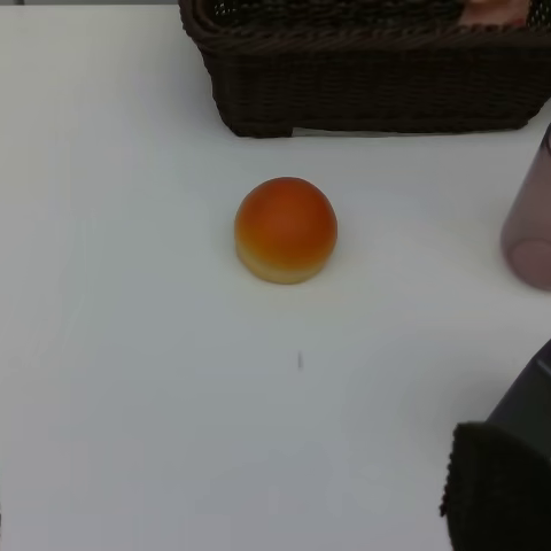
* **the brown basket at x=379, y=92 offset from gripper (L/R) (inches; positive means left):** -4.8
* **the fruit left/right of gripper:** right
* **vertical fingertip jog to the brown basket in wrist frame (inches; positive means up):** 0.2
